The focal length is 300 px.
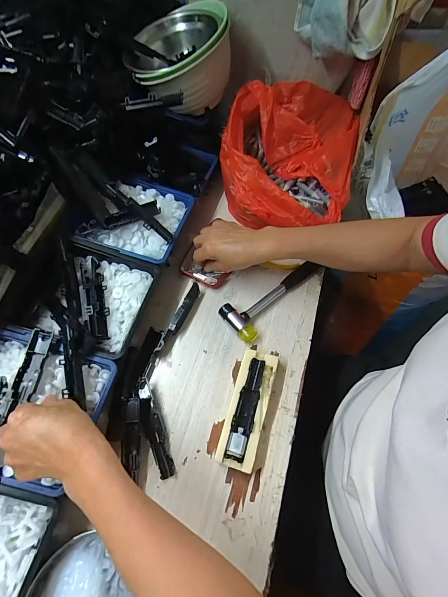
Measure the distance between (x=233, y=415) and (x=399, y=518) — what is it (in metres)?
0.181

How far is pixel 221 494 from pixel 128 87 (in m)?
0.549

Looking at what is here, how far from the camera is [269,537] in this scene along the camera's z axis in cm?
31.8

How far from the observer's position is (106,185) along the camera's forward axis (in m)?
0.436

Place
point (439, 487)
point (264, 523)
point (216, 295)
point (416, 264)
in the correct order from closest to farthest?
point (439, 487) < point (264, 523) < point (416, 264) < point (216, 295)

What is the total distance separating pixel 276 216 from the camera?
46.4 centimetres

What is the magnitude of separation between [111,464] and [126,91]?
1.547 feet

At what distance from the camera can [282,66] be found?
1.824ft

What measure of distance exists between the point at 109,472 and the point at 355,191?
618 millimetres

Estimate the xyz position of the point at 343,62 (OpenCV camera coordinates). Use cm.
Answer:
(18.0, -35.4, 45.2)

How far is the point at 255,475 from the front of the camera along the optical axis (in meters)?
0.347

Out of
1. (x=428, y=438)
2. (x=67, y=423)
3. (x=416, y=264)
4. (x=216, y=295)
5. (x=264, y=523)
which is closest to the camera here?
(x=428, y=438)

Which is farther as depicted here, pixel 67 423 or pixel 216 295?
pixel 216 295

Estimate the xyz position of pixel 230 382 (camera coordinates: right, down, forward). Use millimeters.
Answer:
(8, 111, 399)

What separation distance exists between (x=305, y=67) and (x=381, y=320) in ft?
1.860

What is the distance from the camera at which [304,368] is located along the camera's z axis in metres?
0.402

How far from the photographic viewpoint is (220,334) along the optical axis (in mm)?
432

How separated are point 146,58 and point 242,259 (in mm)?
366

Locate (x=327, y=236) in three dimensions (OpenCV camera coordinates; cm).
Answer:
(13.3, -8.0, 38.8)

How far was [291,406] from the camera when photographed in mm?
380

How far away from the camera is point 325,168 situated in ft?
1.512

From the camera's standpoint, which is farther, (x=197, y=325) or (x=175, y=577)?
(x=197, y=325)

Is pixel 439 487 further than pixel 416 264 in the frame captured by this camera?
No
